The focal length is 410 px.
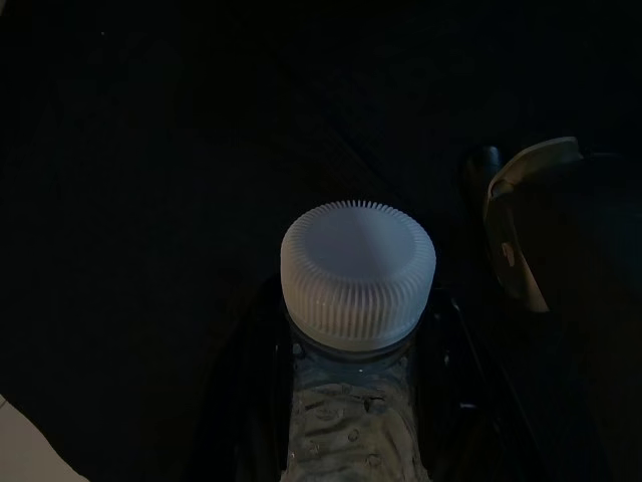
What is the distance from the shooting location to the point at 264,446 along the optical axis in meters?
0.068

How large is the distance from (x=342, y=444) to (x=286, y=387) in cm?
1.7

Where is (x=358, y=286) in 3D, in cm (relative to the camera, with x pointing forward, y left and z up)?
(6.6, -0.6, -0.8)

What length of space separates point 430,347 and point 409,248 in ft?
0.059

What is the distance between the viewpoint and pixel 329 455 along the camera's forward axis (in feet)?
0.262

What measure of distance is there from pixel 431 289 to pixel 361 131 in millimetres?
466

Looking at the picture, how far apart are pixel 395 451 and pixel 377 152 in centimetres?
46.8

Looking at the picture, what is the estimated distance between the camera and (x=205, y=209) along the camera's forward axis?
557mm

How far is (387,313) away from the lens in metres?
0.067

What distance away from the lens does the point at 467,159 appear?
499 millimetres

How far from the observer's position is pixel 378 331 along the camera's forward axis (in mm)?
69

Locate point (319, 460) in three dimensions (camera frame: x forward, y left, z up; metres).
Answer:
(0.080, 0.001, -0.043)

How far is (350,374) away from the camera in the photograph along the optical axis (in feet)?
0.249

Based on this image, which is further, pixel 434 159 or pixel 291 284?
pixel 434 159

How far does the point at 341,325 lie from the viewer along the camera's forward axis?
2.68 inches

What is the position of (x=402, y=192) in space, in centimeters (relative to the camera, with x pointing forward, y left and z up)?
(51.2, -9.8, 6.0)

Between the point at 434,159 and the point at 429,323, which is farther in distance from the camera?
the point at 434,159

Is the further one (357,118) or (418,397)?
(357,118)

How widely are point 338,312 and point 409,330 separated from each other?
0.048ft

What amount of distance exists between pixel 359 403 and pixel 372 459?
0.012 metres

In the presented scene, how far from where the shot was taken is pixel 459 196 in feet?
1.628
